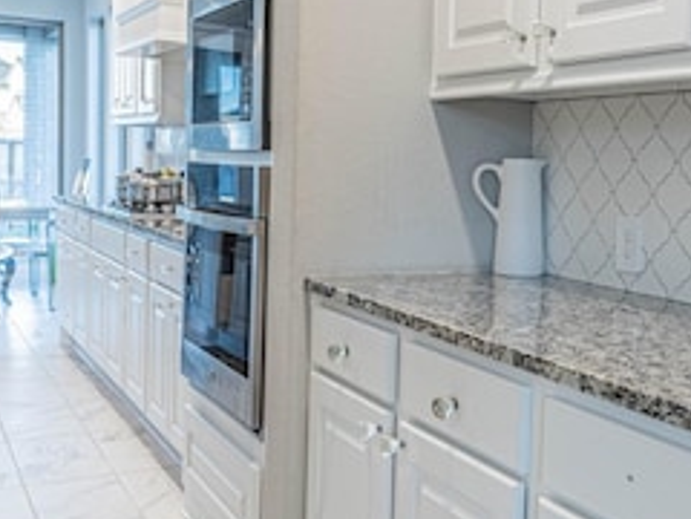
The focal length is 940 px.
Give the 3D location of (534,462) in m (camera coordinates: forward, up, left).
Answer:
(1.43, -0.31, -0.29)

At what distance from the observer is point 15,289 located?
7.93 metres

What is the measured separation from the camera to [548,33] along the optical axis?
1.80 m

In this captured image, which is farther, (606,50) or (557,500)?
(606,50)

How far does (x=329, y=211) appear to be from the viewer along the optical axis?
7.31ft

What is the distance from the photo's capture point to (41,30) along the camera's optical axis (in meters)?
8.28

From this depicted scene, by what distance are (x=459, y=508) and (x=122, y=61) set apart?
4.49 m

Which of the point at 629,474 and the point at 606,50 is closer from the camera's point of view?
the point at 629,474

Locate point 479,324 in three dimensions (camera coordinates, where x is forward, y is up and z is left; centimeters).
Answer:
(164, -11, -24)

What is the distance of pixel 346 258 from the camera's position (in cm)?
225

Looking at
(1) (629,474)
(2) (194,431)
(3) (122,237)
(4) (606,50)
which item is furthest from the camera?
(3) (122,237)

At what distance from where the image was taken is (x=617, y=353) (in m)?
1.38

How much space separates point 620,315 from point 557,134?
27.0 inches

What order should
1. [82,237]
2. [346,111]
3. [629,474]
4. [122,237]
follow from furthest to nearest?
[82,237] > [122,237] > [346,111] > [629,474]

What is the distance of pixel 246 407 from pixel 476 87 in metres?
1.00

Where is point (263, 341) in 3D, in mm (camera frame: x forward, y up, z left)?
(2384, -196, 186)

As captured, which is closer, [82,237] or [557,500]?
[557,500]

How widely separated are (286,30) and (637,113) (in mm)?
837

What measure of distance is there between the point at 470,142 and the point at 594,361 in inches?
42.9

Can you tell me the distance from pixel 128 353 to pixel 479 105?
7.52ft

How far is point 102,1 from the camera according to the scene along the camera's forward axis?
763cm

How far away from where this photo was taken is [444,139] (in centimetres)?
230

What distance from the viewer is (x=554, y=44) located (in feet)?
5.89
